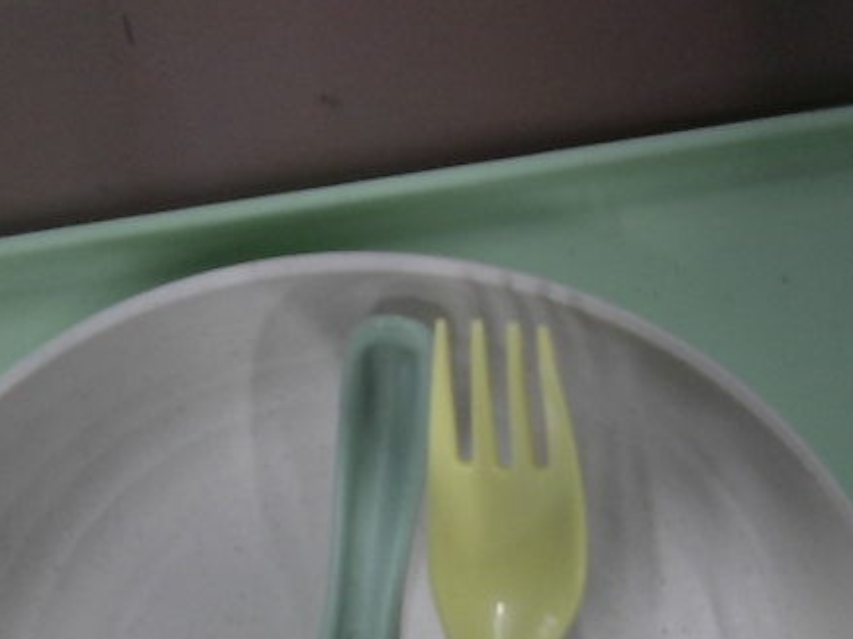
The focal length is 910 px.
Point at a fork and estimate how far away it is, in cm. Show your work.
Location: (506, 520)
Endpoints: (434, 595), (581, 595)
Size in the image = 581 − 434 = 147 px
Real size ≈ 2.4 cm
Distance from the camera = focal length × real size / size in the image = 910 × 2.4 / 147 = 14.9 cm
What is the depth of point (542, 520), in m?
0.151
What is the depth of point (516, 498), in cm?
15.1
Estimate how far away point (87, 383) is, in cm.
15.7
